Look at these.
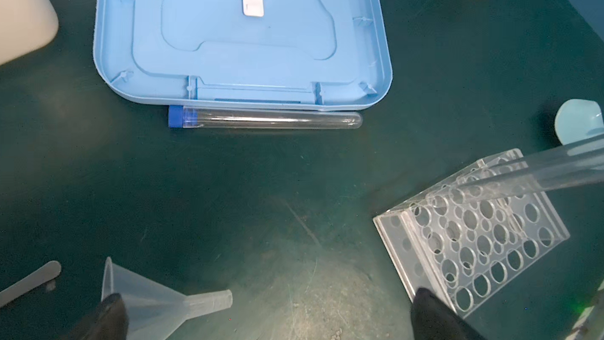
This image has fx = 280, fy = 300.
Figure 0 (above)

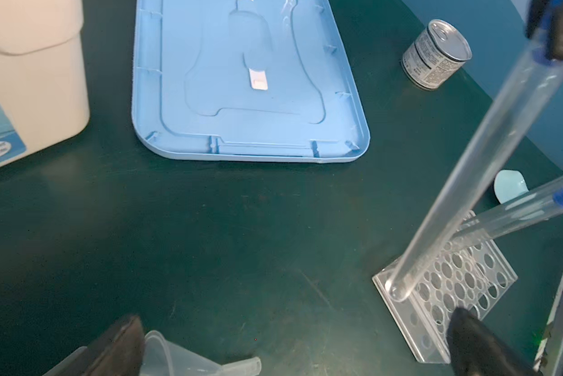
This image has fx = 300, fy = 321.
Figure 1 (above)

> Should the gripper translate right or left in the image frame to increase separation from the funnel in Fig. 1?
right
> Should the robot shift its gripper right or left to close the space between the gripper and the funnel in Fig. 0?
left
